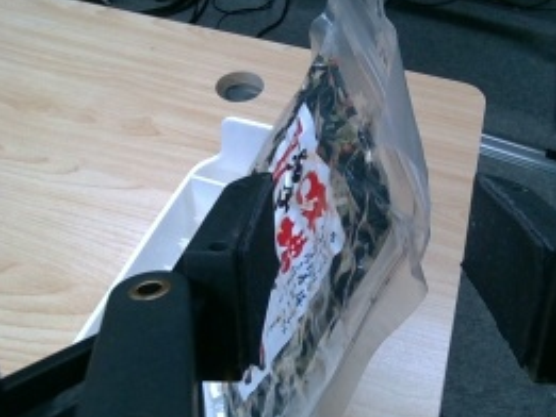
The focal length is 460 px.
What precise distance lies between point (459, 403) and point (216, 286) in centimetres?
92.5

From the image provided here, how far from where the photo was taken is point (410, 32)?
153.0 centimetres

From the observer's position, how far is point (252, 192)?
0.10m

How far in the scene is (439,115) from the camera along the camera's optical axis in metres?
0.44

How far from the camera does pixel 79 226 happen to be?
39.0 cm

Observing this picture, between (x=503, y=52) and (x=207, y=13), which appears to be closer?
(x=503, y=52)

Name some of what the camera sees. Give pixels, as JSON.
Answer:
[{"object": "white label", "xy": [299, 224]}]

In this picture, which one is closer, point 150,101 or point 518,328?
point 518,328

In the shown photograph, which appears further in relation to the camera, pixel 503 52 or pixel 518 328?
pixel 503 52

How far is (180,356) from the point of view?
0.192 feet

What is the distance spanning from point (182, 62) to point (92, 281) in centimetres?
26.2

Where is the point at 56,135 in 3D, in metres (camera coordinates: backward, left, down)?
(-0.454, 0.205, -0.069)

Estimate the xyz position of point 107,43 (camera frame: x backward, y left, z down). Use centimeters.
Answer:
(-53.4, 18.8, -18.5)

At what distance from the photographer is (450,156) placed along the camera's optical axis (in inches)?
16.31

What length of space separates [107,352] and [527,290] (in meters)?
0.07

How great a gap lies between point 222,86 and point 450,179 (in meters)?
0.25

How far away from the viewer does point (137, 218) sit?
1.286 ft

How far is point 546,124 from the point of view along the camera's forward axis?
1.25 meters
